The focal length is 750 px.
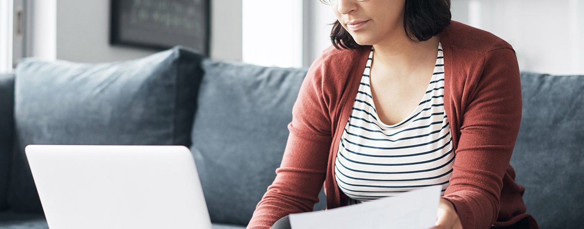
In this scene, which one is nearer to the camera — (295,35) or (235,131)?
(235,131)

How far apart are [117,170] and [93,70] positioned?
1302mm

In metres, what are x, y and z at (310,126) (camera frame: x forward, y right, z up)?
(1.38, 0.03, -0.02)

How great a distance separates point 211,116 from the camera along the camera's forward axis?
205 centimetres

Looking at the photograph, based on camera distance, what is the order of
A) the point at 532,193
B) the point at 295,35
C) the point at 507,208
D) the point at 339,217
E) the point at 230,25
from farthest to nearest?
1. the point at 295,35
2. the point at 230,25
3. the point at 532,193
4. the point at 507,208
5. the point at 339,217

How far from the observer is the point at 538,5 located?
452 cm

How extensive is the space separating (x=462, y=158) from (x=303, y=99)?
14.1 inches

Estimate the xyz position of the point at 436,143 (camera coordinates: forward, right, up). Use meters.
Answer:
(1.24, 0.24, -0.05)

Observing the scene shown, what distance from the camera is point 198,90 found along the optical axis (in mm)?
2123

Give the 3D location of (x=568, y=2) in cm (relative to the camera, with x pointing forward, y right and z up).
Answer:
(446, 163, 67)

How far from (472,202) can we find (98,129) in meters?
1.27

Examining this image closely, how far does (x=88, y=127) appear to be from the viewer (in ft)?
6.76

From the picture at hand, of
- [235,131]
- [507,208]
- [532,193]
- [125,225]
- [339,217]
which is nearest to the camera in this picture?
[339,217]

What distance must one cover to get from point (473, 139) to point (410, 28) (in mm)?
235

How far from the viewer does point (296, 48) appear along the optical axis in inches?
168

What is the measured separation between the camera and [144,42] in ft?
9.84

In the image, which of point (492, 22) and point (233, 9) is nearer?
point (233, 9)

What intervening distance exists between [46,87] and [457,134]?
134cm

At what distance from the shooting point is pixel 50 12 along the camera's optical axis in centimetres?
262

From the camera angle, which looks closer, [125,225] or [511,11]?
[125,225]

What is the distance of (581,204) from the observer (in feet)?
5.33

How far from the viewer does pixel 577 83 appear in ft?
5.61

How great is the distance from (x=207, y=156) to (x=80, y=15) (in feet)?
3.35
